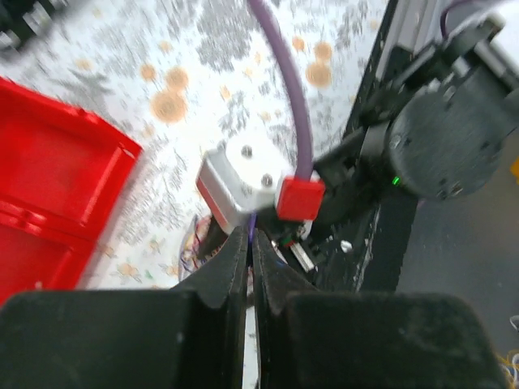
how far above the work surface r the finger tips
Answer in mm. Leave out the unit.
258
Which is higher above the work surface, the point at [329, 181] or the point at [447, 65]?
point at [447, 65]
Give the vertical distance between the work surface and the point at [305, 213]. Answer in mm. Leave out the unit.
262
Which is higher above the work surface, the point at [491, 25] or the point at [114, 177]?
point at [491, 25]
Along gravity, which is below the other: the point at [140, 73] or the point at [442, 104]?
point at [140, 73]
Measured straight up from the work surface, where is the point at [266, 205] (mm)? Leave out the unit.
256
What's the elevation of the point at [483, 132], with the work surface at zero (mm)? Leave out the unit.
280
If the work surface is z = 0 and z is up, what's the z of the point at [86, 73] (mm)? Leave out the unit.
0
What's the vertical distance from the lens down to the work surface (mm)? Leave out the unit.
406
